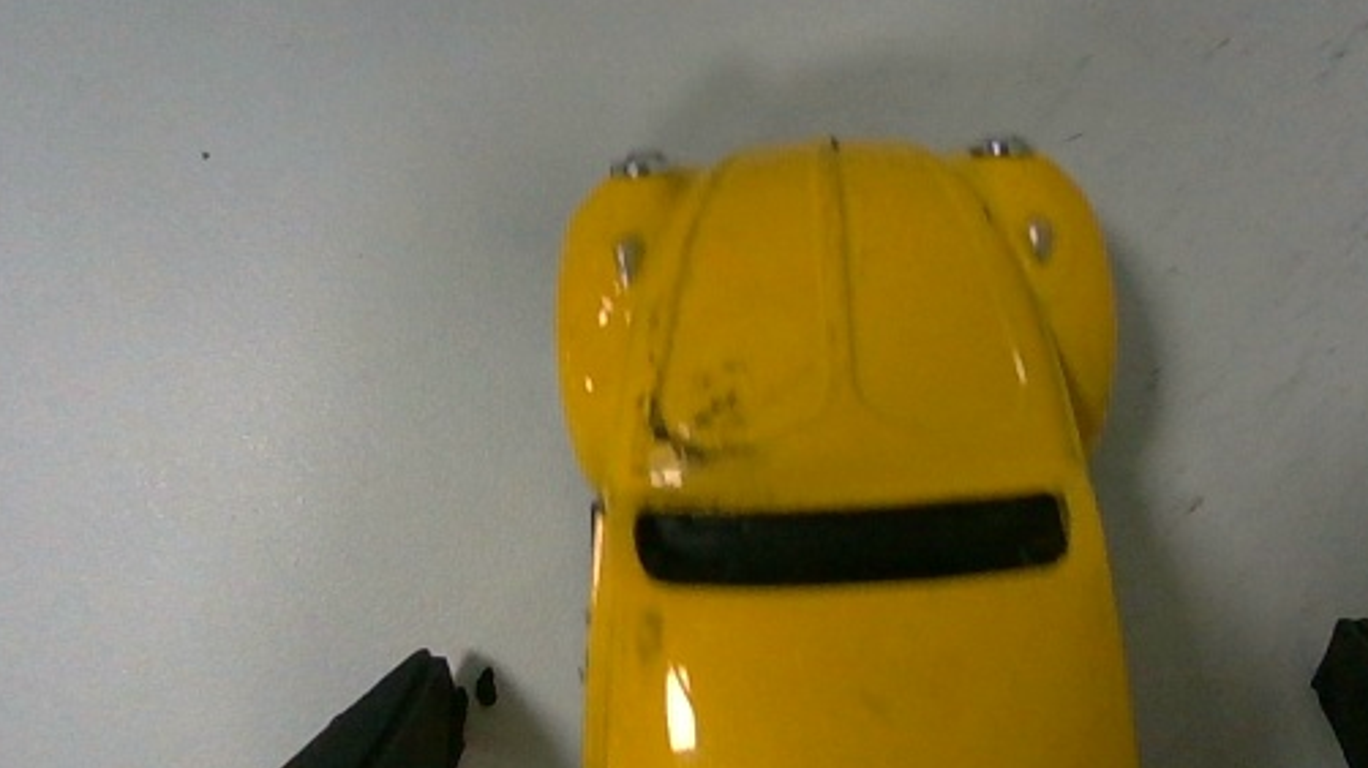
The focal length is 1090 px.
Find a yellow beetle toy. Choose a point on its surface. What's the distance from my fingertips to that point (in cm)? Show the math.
Where the fingertips would meet: at (840, 662), depth ≈ 10.0 cm
Yellow beetle toy: at (851, 600), depth ≈ 7.7 cm
Ahead = object depth − fingertip depth = 7.7 − 10.0 = -2.3 cm
Right of the fingertips ≈ -0.1 cm
Down from the fingertips ≈ -1.0 cm
Distance = √(ahead² + right² + down²) = √((-2.3)² + (-0.1)² + (-1.0)²) = 2.5 cm
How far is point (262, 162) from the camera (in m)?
0.111
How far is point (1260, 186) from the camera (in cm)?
11.4
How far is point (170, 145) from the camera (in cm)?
11.1
